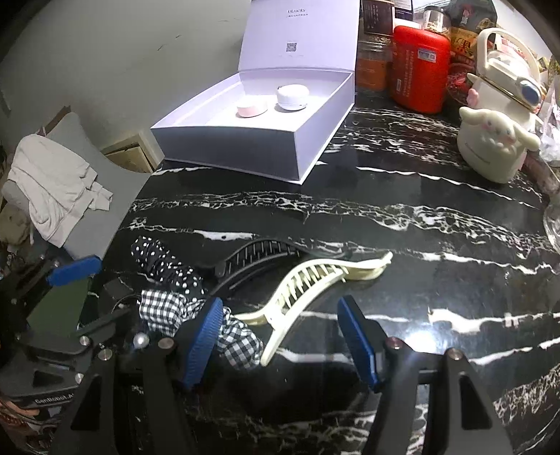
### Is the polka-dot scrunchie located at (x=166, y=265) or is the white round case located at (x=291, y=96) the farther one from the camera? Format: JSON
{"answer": "white round case"}

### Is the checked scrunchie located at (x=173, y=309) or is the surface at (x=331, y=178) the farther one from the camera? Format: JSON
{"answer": "surface at (x=331, y=178)"}

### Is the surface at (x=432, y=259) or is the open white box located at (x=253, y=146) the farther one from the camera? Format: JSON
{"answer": "open white box located at (x=253, y=146)"}

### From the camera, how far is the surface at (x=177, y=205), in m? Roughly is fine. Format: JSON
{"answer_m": 0.22}

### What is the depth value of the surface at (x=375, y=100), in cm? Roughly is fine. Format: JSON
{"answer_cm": 32}

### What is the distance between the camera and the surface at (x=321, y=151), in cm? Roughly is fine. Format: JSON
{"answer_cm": 24}

